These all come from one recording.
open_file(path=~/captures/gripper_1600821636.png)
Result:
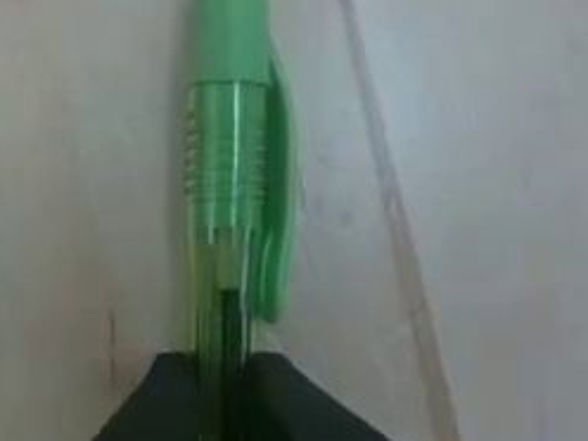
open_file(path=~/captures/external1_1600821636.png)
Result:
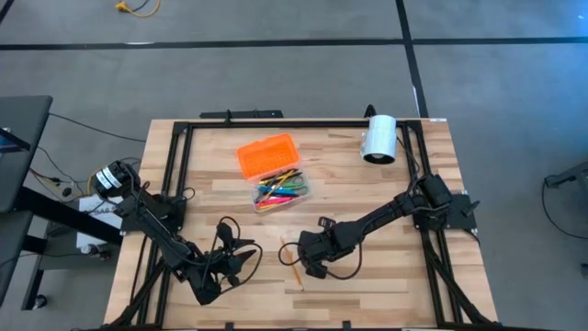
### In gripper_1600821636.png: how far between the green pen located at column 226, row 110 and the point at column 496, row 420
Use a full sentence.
A straight line from the green pen located at column 226, row 110 to the point at column 496, row 420 would be 5.0 cm long.

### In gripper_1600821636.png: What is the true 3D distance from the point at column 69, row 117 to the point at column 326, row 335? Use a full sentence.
As the crow flies, the point at column 69, row 117 to the point at column 326, row 335 is 3.9 cm.

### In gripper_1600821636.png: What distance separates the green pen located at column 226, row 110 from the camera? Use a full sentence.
In camera coordinates, the green pen located at column 226, row 110 has a depth of 8.6 cm.

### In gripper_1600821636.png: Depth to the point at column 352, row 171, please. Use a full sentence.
The point at column 352, row 171 appears at a camera distance of 9.3 cm.

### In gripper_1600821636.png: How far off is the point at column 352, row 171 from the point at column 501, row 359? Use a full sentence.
From the point at column 501, row 359 to the point at column 352, row 171 it is 2.9 cm.

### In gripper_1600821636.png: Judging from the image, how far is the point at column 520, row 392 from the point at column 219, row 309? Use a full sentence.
A string stretched from the point at column 520, row 392 to the point at column 219, row 309 would measure 3.8 cm.

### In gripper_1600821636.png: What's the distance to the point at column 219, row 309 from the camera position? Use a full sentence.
The point at column 219, row 309 appears at a camera distance of 8.8 cm.

